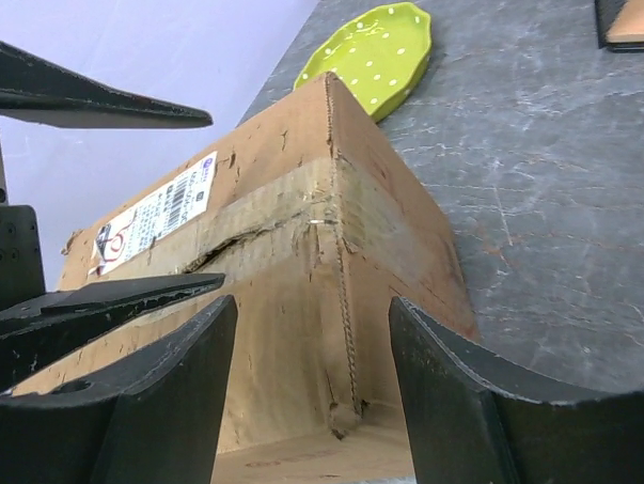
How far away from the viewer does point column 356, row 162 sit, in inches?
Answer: Approximately 8.1 in.
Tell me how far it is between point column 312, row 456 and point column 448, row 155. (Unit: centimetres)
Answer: Looks like 30.8 cm.
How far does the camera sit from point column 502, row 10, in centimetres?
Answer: Looks like 43.6 cm.
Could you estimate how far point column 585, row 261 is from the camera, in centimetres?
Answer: 28.3 cm.
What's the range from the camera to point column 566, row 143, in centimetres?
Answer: About 32.8 cm.
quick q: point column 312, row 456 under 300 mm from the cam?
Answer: Yes
